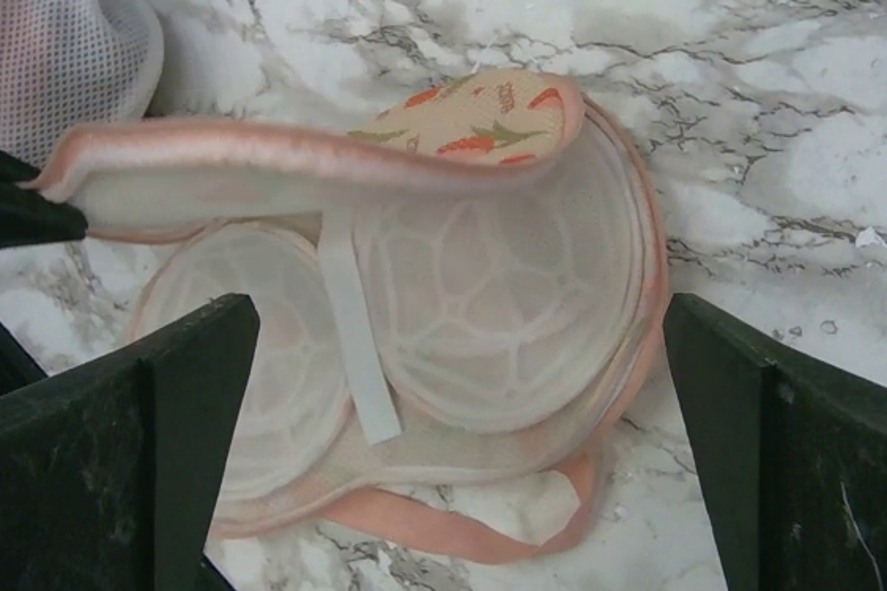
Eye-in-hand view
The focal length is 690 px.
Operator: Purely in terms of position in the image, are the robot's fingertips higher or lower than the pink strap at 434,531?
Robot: higher
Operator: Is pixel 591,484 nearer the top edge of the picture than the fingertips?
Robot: no
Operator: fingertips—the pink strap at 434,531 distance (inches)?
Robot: 8.4 inches
